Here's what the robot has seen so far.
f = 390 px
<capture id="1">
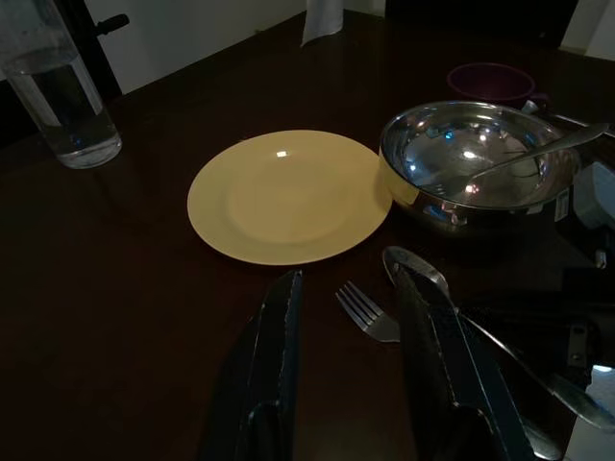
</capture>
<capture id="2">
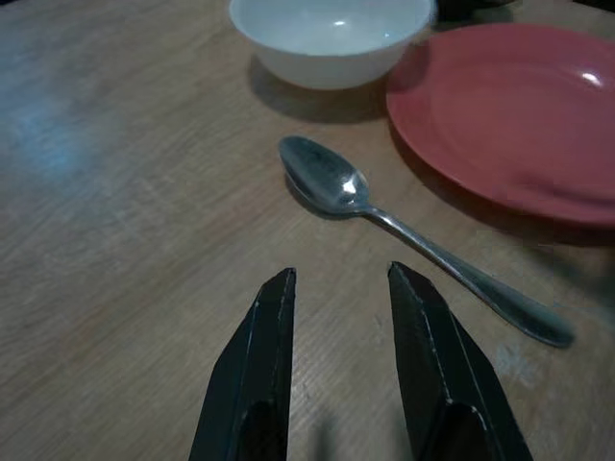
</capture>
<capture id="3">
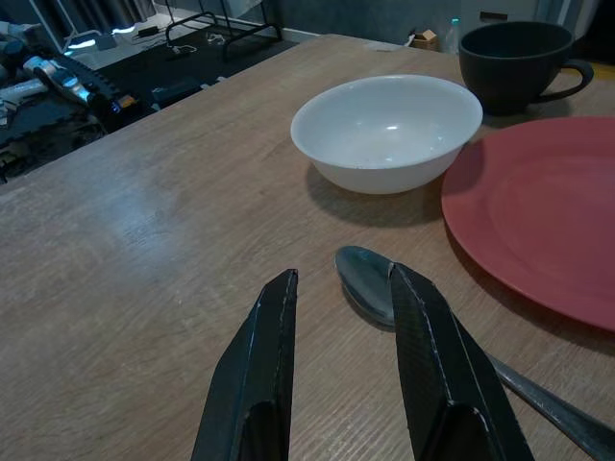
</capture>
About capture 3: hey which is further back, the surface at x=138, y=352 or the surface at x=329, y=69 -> The farther one is the surface at x=329, y=69.
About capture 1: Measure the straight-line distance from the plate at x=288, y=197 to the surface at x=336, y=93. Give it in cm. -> About 23.6 centimeters.
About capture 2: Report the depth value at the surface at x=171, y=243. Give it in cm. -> I'd say 23.5 centimeters.
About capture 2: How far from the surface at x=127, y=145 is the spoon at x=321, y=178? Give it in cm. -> It comes to 15.2 centimeters.
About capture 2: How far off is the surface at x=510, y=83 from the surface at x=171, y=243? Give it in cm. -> My estimate is 28.6 centimeters.
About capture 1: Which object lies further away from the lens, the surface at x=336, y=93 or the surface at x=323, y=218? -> The surface at x=336, y=93, by depth.
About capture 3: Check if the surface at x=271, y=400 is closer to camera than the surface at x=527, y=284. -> Yes
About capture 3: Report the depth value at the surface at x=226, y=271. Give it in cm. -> It's 30.0 centimeters away.
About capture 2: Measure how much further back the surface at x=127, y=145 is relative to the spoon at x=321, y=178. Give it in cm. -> The surface at x=127, y=145 is farther by 4.4 centimeters.
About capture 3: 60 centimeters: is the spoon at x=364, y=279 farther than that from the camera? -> No
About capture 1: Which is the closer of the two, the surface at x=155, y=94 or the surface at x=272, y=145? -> The surface at x=272, y=145 sits closer.
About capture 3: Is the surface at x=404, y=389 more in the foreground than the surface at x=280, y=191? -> Yes
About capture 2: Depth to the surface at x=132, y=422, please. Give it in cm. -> 17.8 centimeters, roughly.
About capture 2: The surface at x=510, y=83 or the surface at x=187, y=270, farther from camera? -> The more distant is the surface at x=510, y=83.
